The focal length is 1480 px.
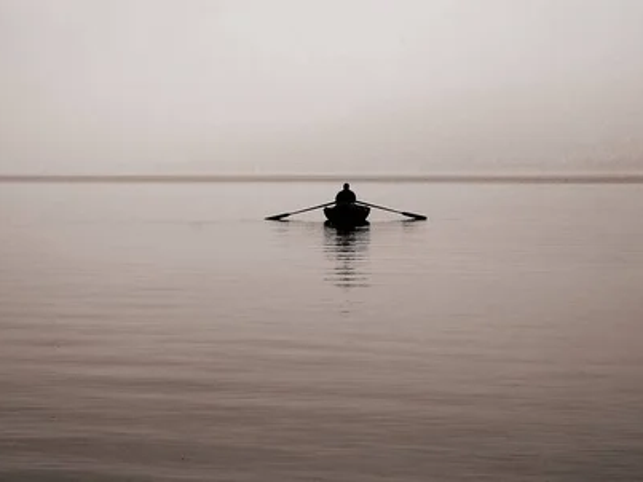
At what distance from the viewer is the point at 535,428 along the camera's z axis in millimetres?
17180

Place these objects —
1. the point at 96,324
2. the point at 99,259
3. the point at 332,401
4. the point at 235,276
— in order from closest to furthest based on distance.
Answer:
the point at 332,401 → the point at 96,324 → the point at 235,276 → the point at 99,259

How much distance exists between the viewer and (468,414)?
18191mm

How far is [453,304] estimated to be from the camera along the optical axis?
3361cm

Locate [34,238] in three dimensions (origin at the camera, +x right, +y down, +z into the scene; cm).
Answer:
(-1308, -11, 6785)

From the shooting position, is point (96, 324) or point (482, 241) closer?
point (96, 324)

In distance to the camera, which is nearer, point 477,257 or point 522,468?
point 522,468

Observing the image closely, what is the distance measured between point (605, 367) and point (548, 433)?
5864mm

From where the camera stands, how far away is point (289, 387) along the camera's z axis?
20510 millimetres

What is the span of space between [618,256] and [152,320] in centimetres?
2607

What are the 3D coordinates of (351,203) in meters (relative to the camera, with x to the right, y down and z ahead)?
(1.54, -1.91, 75.61)

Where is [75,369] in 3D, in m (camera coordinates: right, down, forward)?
(-3.71, 1.94, 22.49)

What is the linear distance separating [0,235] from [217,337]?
46.4 meters

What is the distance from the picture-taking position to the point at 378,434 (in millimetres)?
16804

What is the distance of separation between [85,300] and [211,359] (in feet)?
38.9

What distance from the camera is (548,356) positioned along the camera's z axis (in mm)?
23818

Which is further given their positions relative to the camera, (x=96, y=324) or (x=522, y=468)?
(x=96, y=324)

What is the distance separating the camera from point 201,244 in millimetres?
62123

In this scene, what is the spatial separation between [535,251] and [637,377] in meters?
34.9

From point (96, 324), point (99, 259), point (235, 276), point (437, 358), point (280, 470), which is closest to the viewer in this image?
point (280, 470)

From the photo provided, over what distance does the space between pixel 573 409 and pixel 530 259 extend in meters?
32.7

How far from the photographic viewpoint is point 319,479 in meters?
14.5

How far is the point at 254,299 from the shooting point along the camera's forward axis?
3531 cm
